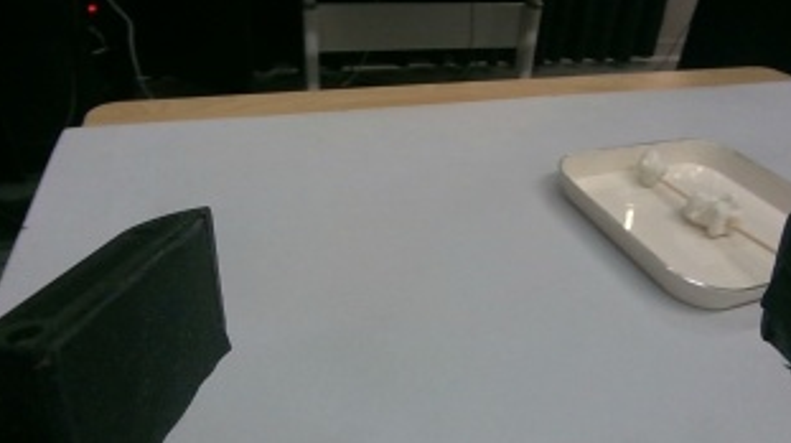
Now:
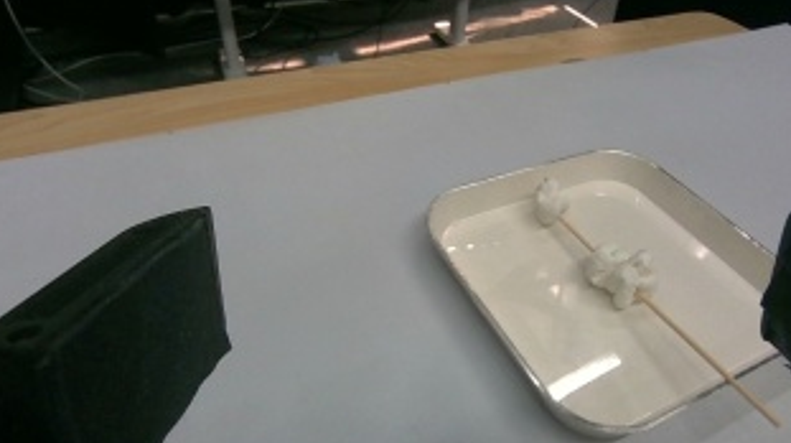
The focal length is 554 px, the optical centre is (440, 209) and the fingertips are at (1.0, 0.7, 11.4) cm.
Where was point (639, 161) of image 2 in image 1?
[720, 148]
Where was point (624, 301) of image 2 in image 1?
[717, 230]
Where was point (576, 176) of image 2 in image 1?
[669, 158]
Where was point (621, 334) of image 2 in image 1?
[717, 254]
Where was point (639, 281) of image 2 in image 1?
[730, 213]
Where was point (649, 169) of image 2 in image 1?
[729, 154]
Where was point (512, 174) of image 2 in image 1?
[619, 150]
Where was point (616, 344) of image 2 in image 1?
[714, 259]
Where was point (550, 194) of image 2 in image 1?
[652, 160]
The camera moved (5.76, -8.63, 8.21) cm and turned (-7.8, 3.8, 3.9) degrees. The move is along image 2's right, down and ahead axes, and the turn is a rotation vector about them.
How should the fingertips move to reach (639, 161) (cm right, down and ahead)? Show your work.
Same point in image 1: (720, 148)
Lens distortion: small
Corrected for the turn = (720, 148) rotated by (7.8, -3.8, -3.9) degrees = (675, 55)
Parallax in y = 55 - 161 = -106 px
Pixels from centre = 55 - 209 = -154 px
Depth = (focal length · move down - pixels from centre · move ahead) / parallax = (554 · (-8.63) - (-154) · 8.21) / (-106) = (-4781.02 - (-1264.34)) / (-106) = -3516.68 / (-106) = 33.2 cm
Right of the camera = (x - centre x) · depth / focal length = (639 - 440) · 33.2 / 554 = 11.9 cm
Down from the camera = (y - centre y) · depth / focal length = (161 - 209) · 33.2 / 554 = -2.9 cm
Offset = (right, down, depth) - fingertips = (11.9, -2.9, 33.2) - (1.0, 0.7, 11.4) = (10.9, -3.6, 21.8) cm
Is that point where the fingertips would close? no
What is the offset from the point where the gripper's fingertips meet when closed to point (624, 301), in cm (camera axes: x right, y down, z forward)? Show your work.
Same point in image 1: (717, 230)
Lens distortion: small
Corrected for the turn = (717, 230) rotated by (7.8, -3.8, -3.9) degrees = (672, 138)
Parallax in y = 138 - 301 = -163 px
Pixels from centre = 138 - 209 = -71 px
Depth = (focal length · move down - pixels from centre · move ahead) / parallax = (554 · (-8.63) - (-71) · 8.21) / (-163) = (-4781.02 - (-582.91)) / (-163) = -4198.11 / (-163) = 25.8 cm
Right of the camera = (x - centre x) · depth / focal length = (624 - 440) · 25.8 / 554 = 8.6 cm
Down from the camera = (y - centre y) · depth / focal length = (301 - 209) · 25.8 / 554 = 4.3 cm
Offset = (right, down, depth) - fingertips = (8.6, 4.3, 25.8) - (1.0, 0.7, 11.4) = (7.6, 3.6, 14.4) cm
Is that point where the fingertips would close? no
